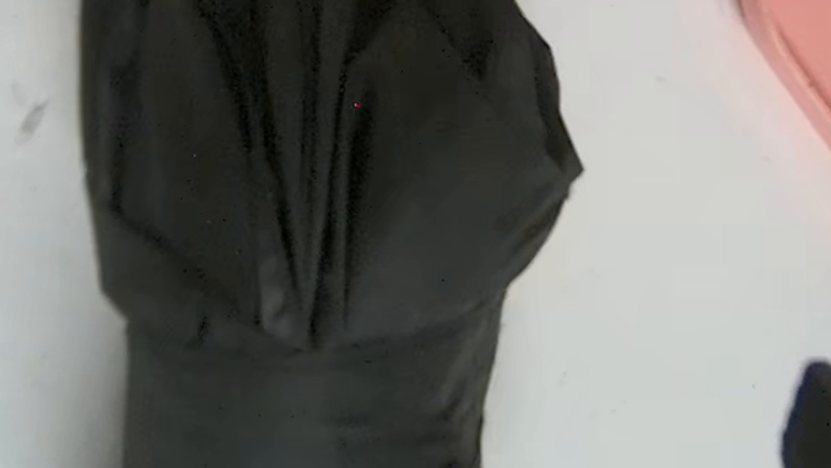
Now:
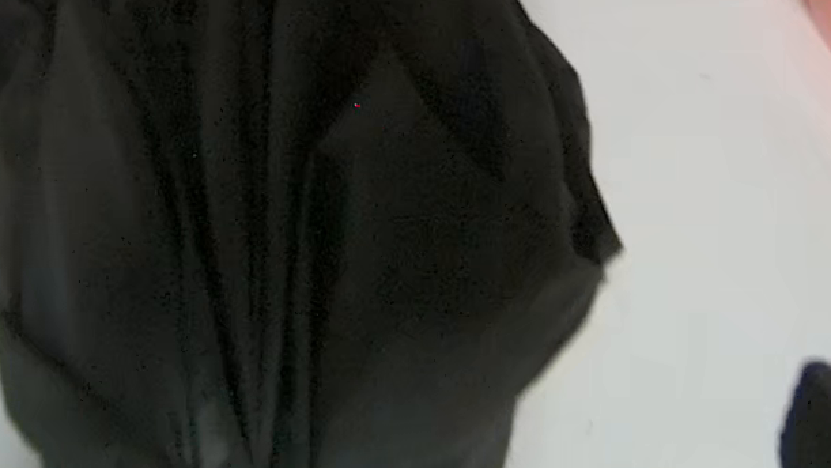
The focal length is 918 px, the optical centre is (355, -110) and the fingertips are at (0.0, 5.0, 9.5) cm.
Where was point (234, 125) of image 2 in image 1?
[293, 50]
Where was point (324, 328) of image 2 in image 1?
[357, 205]
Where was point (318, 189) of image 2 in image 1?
[355, 95]
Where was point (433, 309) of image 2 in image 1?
[438, 194]
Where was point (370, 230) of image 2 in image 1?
[393, 131]
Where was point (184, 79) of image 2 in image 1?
[253, 25]
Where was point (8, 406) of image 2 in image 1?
[103, 282]
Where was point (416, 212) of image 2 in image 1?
[429, 119]
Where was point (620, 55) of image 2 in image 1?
[590, 54]
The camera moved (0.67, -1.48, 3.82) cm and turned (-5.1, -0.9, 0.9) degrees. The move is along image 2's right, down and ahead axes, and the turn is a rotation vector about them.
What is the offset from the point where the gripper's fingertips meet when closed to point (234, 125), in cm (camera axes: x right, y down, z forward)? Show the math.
In image 1: (293, 50)
Lens distortion: small
With the camera's turn undone = (293, 50) rotated by (5.1, 0.9, -0.9) degrees = (310, -32)
Shift in y = -32 - 125 = -157 px
Pixels from centre = -32 - (-110) = 78 px
Depth = (focal length * move down - pixels from centre * move ahead) / shift = (918 * (-1.48) - 78 * 3.82) / (-157) = (-1358.64 - 297.96) / (-157) = -1656.6 / (-157) = 10.6 cm
Right of the camera: about -1.4 cm
Down from the camera: about 2.5 cm
From the fingertips = (right, down, depth) - fingertips = (-1.4, 2.5, 10.6) - (0.0, 5.0, 9.5) = (-1.4, -2.5, 1.1) cm
Would the fingertips close on that exact spot? no
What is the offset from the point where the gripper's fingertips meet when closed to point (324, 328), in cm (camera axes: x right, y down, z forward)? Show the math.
In image 1: (357, 205)
Lens distortion: small
With the camera's turn undone = (357, 205) rotated by (5.1, 0.9, -0.9) degrees = (375, 116)
Shift in y = 116 - 328 = -212 px
Pixels from centre = 116 - (-110) = 226 px
Depth = (focal length * move down - pixels from centre * move ahead) / shift = (918 * (-1.48) - 226 * 3.82) / (-212) = (-1358.64 - 863.32) / (-212) = -2221.96 / (-212) = 10.5 cm
Right of the camera: about -0.4 cm
Down from the camera: about 4.7 cm
From the fingertips = (right, down, depth) - fingertips = (-0.4, 4.7, 10.5) - (0.0, 5.0, 9.5) = (-0.4, -0.3, 1.0) cm
Would the fingertips close on that exact spot? maybe
